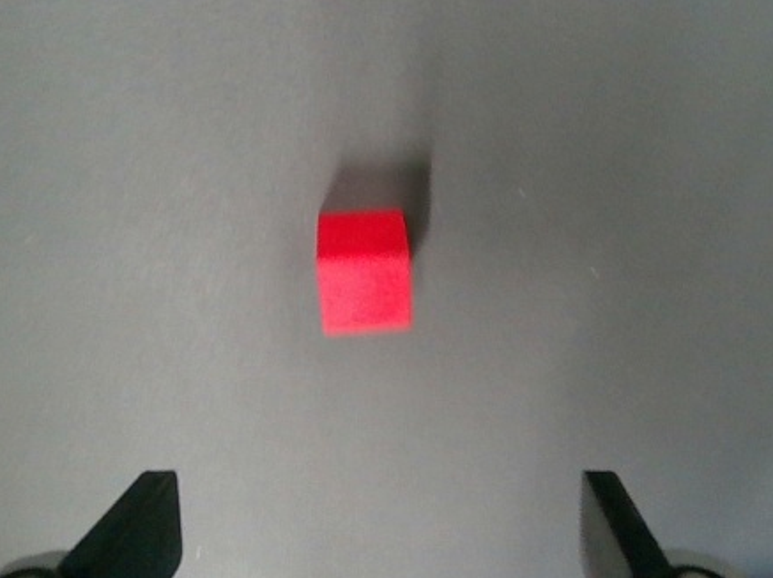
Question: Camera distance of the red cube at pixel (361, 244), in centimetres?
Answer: 25.7 centimetres

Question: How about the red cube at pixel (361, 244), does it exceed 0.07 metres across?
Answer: No

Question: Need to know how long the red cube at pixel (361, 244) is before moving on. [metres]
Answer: 0.049 metres

